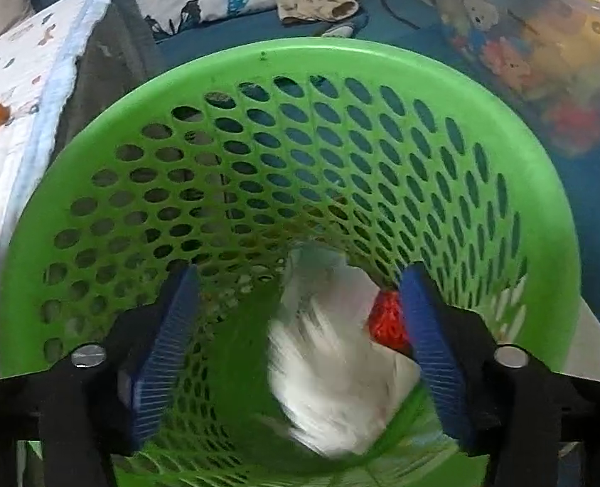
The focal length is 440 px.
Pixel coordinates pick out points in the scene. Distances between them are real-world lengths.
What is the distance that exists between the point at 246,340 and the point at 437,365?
1.040ft

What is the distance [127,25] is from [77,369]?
0.549 metres

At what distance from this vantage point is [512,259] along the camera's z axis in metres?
0.186

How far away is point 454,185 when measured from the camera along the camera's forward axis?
24.4 centimetres

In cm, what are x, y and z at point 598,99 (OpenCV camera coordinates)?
(37.0, -15.7, 42.6)

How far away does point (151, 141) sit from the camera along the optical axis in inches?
10.47

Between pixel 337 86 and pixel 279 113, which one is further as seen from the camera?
pixel 279 113

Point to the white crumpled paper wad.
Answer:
(331, 383)

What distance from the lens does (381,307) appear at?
0.335 metres

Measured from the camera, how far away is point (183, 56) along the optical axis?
0.883 meters

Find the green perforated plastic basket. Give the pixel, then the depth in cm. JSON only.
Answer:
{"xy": [544, 184], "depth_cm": 16.5}

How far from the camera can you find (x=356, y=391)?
0.273 meters

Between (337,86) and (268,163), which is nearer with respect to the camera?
(337,86)

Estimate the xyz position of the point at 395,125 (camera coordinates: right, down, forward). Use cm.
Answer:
(5.9, -7.1, 25.8)

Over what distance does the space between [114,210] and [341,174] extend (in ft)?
0.532

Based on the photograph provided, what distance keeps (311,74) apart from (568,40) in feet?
1.185

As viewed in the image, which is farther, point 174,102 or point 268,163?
point 268,163

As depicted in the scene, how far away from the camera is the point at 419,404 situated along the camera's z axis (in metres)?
0.271

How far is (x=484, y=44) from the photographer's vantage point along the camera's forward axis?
0.571 metres
